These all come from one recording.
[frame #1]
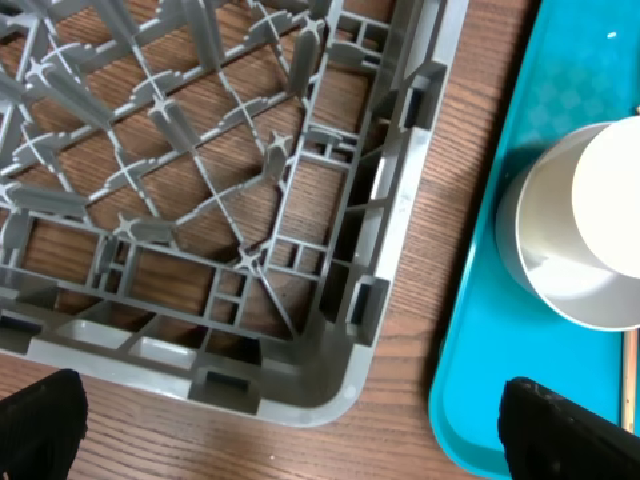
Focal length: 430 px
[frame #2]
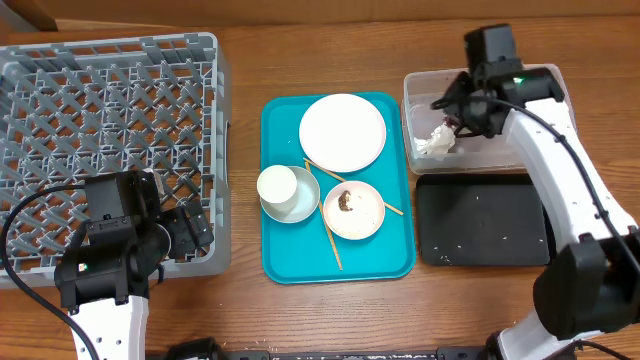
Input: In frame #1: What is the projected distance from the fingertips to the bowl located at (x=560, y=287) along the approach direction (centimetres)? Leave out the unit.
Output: 17.4
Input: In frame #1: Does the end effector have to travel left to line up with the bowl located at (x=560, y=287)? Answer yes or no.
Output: No.
